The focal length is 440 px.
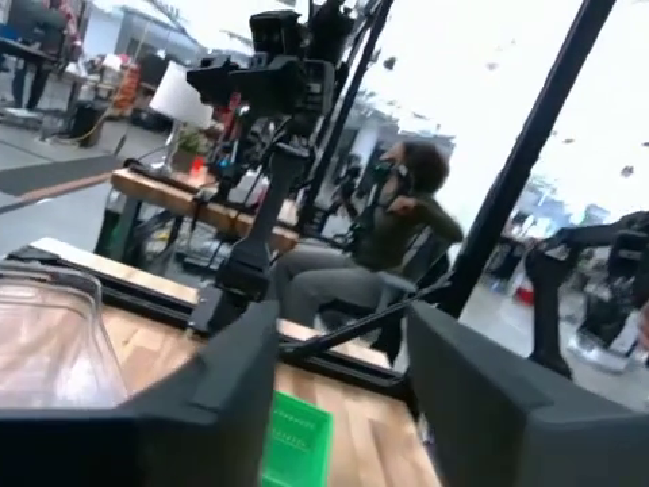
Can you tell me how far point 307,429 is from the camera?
55.4 cm

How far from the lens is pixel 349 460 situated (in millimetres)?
598

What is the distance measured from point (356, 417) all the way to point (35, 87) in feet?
19.065

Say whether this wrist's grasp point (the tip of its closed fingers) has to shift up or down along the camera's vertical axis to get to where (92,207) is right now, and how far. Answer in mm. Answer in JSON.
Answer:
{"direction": "up", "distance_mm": 316}

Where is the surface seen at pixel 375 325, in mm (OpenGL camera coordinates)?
(88, -144, -775)

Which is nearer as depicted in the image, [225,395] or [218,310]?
[225,395]

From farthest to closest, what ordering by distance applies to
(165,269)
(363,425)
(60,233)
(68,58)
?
1. (68,58)
2. (60,233)
3. (165,269)
4. (363,425)

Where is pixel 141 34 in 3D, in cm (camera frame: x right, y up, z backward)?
(-207.4, 236.0, -485.3)

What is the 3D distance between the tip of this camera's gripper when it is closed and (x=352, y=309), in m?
1.672

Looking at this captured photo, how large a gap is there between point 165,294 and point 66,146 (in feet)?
16.533

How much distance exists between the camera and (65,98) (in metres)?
4.981

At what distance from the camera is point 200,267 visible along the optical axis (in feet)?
8.474

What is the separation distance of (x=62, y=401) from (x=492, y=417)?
0.560 meters

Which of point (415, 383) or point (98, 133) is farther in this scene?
point (98, 133)

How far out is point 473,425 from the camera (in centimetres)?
7.2

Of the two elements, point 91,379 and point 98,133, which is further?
point 98,133

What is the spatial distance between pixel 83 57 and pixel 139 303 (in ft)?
17.491

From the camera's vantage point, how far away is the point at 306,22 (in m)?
0.554

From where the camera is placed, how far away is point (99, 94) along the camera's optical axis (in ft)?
16.212

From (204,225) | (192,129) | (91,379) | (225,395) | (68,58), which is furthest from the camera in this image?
(68,58)

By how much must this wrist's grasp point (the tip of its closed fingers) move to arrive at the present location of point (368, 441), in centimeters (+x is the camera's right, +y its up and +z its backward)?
(5.9, -27.8, -54.5)

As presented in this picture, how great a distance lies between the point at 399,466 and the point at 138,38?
5.455m

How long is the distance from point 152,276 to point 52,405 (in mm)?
421

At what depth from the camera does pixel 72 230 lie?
118.43 inches

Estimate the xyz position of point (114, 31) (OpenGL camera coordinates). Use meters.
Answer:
(-2.384, 2.396, -4.847)

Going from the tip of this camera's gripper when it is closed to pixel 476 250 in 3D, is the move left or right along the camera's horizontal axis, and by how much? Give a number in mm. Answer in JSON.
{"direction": "right", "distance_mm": 254}

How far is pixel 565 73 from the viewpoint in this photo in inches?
27.31
